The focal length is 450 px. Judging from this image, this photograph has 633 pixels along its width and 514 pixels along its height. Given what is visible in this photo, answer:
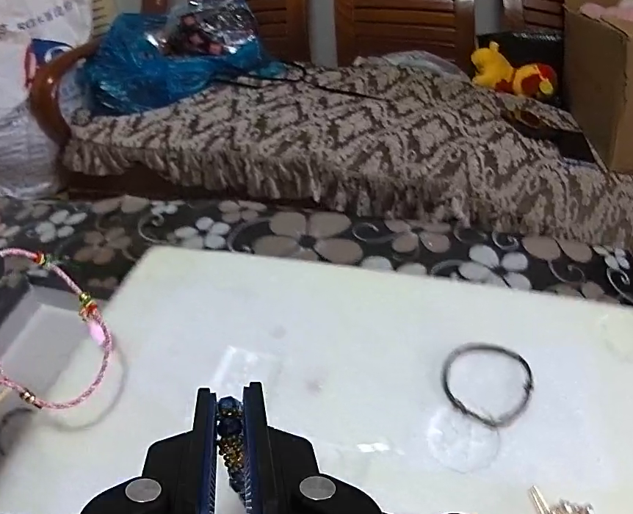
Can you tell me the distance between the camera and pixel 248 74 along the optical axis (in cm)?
119.4

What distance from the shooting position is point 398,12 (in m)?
1.10

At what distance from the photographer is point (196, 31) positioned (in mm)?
1130

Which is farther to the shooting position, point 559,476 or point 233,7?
point 233,7

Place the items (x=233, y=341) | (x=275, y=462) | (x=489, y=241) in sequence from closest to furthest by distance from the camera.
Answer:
(x=275, y=462)
(x=233, y=341)
(x=489, y=241)

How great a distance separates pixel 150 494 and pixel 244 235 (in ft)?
1.32

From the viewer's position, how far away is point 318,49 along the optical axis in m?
1.28

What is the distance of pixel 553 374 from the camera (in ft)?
0.68

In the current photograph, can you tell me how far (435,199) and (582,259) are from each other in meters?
0.35

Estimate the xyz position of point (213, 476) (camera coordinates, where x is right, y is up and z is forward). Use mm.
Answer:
(-20, -45, 84)

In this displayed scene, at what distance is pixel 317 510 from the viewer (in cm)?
7.2

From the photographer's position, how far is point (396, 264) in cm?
41.9

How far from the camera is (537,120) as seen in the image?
2.907 feet

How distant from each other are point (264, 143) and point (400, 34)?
591mm

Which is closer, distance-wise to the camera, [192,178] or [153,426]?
[153,426]

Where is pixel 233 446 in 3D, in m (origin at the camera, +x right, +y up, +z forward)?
(-0.021, -0.050, 0.111)

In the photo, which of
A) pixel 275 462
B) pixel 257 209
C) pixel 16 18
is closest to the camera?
pixel 275 462

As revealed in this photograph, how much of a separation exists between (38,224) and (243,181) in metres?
0.42

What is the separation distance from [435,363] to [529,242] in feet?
0.91

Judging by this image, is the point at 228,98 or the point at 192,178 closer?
the point at 192,178

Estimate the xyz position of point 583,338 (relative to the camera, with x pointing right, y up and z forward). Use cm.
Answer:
(15.4, -4.2, 22.2)

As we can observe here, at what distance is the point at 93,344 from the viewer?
9.52 inches

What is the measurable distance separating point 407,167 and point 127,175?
0.62 meters
